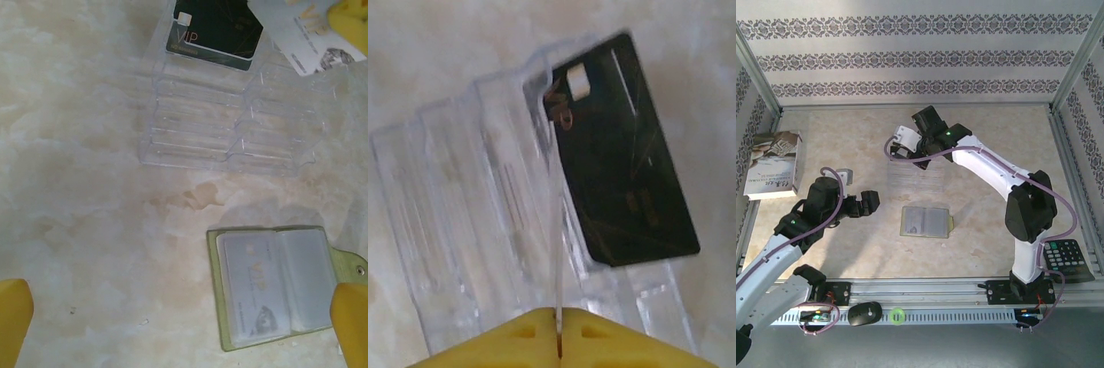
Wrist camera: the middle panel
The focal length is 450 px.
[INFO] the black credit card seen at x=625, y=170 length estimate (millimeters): 84
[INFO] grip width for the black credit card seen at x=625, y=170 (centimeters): 4.2
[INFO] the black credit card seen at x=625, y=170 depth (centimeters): 17.0
